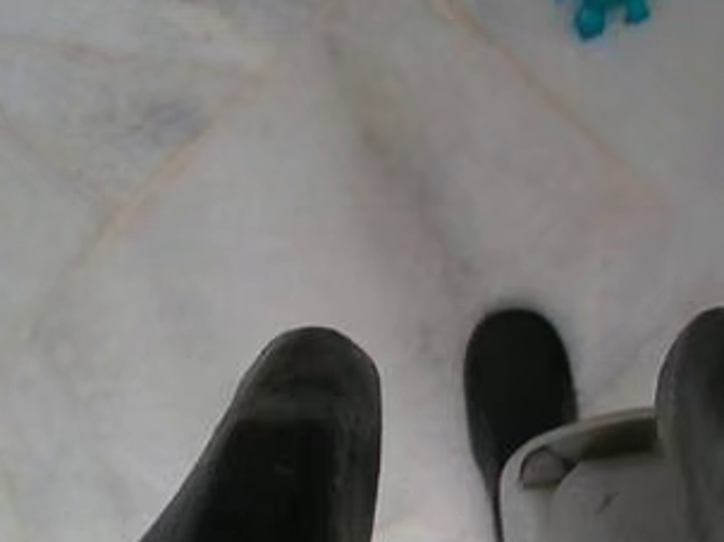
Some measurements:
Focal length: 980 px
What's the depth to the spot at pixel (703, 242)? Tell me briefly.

Looks like 0.620 m.

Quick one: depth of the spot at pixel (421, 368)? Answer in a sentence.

Its depth is about 0.638 m.

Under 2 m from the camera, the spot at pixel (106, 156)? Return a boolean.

True

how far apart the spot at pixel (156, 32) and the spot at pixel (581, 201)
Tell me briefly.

Close to 0.295 m.

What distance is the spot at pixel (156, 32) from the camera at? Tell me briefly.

Close to 0.655 m.

